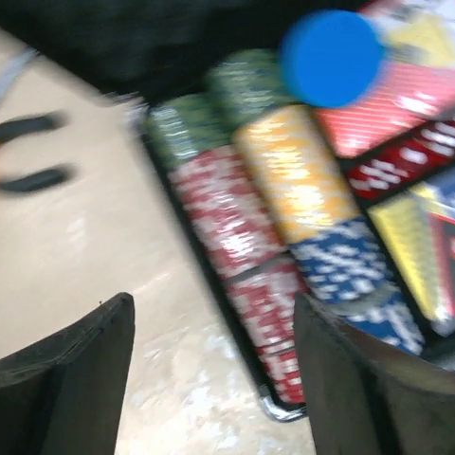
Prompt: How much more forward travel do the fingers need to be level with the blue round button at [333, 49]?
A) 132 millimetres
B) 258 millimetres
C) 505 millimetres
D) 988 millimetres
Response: A) 132 millimetres

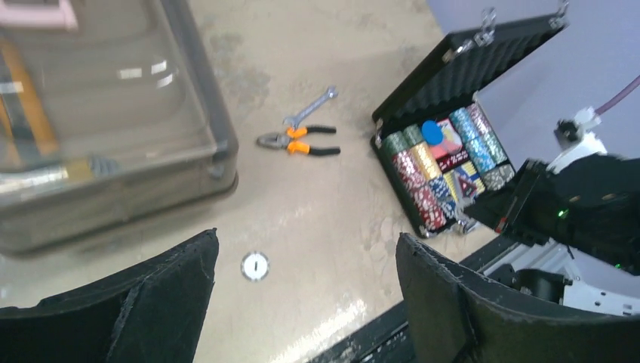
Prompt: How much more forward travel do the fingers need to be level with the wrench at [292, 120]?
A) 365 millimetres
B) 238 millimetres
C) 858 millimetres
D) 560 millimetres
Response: A) 365 millimetres

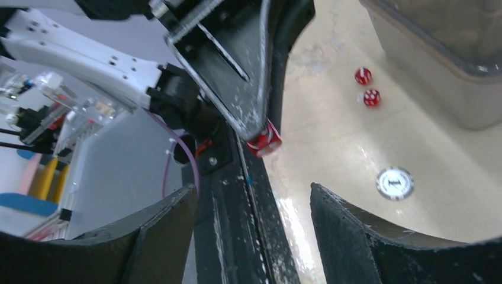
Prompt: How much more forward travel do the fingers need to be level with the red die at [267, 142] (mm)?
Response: 16 millimetres.

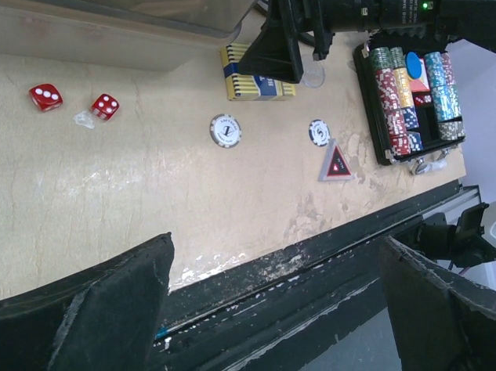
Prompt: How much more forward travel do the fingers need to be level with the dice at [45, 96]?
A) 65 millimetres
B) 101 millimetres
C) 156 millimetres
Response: C) 156 millimetres

